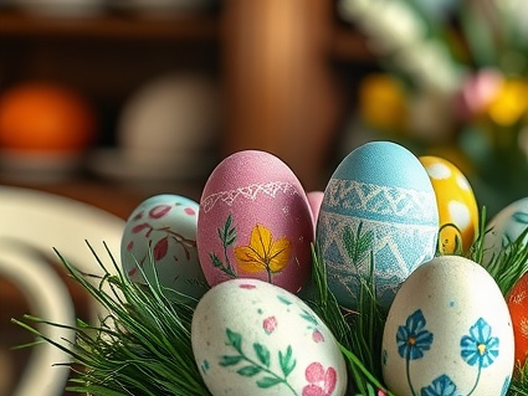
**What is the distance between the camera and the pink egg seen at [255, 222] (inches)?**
29.1 inches

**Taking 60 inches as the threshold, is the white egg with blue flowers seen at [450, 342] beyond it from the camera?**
No

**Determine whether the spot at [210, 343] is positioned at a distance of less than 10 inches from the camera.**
No

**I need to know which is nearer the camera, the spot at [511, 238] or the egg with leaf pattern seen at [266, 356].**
The egg with leaf pattern seen at [266, 356]

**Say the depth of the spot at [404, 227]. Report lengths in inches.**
28.8 inches

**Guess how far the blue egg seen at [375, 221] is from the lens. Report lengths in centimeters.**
72.7 centimeters

